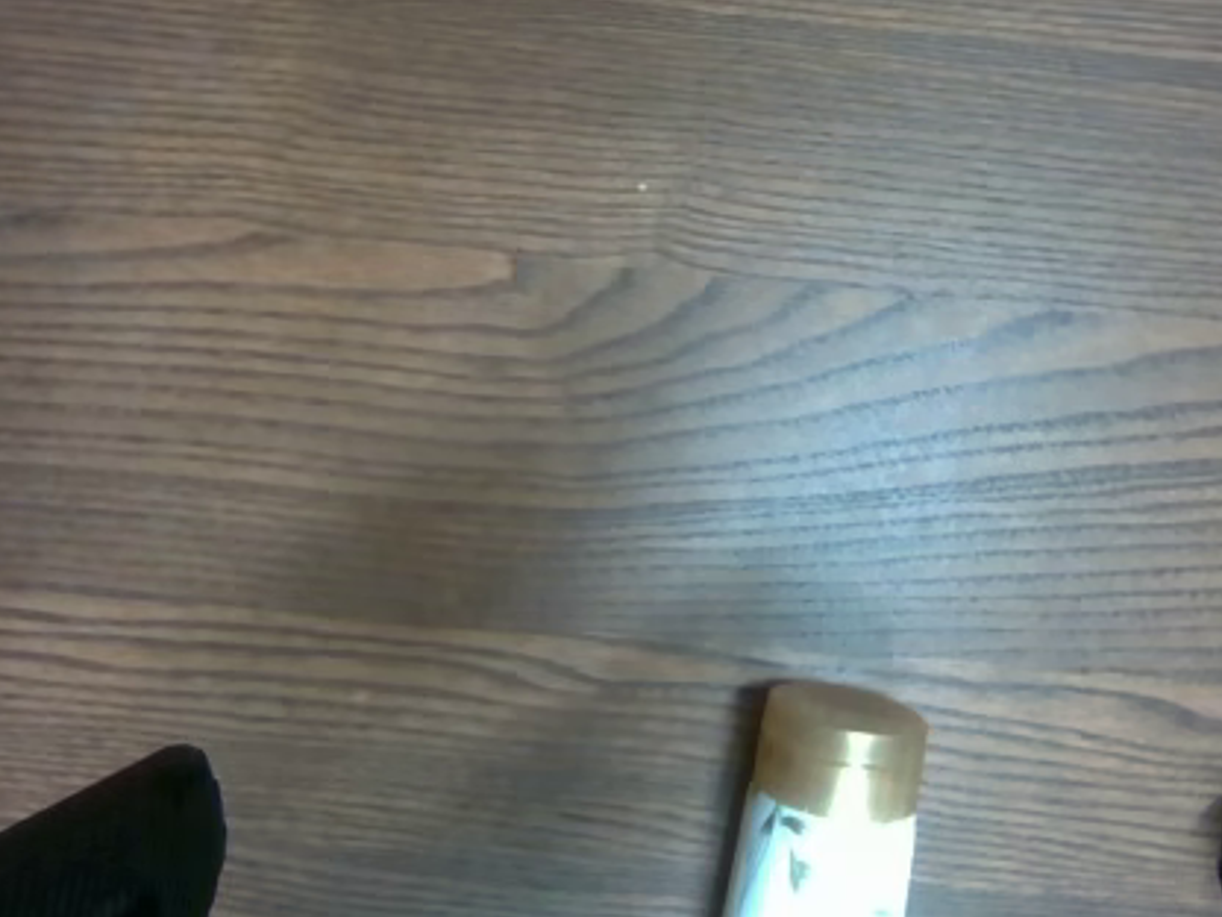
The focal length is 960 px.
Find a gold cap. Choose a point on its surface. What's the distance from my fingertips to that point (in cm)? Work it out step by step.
Where the fingertips would meet: at (699, 805), depth ≈ 9.5 cm
Gold cap: at (838, 739), depth ≈ 26.0 cm
Ahead = object depth - fingertip depth = 26.0 - 9.5 = 16.5 cm
Right of the fingertips ≈ 3.6 cm
Down from the fingertips ≈ 4.0 cm
Total distance = √(ahead² + right² + down²) = √(16.5² + 3.6² + 4.0²) = 17.4 cm
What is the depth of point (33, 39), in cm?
31.0
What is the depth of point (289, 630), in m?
0.301
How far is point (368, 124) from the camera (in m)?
0.312
